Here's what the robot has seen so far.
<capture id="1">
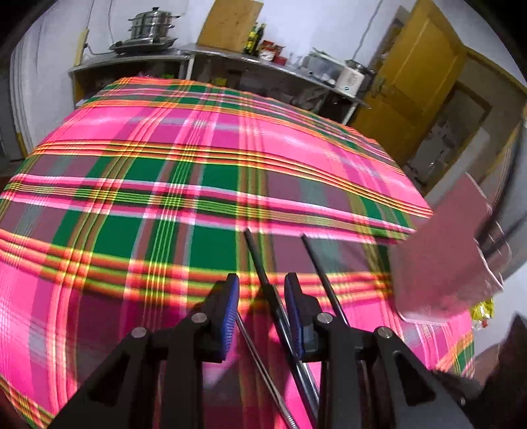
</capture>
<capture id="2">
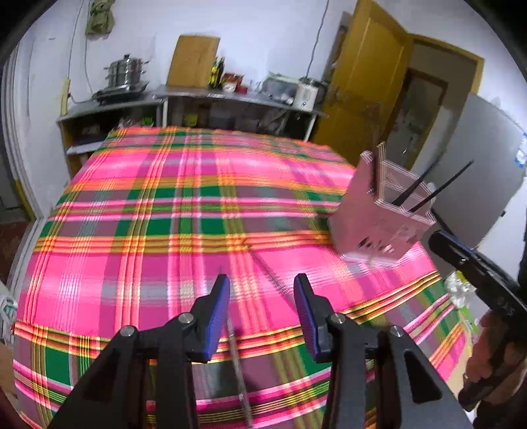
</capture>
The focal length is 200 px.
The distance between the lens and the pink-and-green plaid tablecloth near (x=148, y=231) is 24.2cm.
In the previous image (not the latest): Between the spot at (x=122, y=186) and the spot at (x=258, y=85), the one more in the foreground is the spot at (x=122, y=186).
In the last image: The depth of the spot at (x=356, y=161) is 180.7cm.
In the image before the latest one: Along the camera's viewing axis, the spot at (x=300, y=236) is 17.7cm out.
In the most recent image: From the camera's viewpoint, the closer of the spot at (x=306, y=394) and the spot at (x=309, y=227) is the spot at (x=306, y=394).
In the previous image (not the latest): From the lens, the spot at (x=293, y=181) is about 21.6cm away.
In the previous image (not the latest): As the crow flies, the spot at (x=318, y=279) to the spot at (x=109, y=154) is 24.0cm.
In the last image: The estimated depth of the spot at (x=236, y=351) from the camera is 16.9cm.
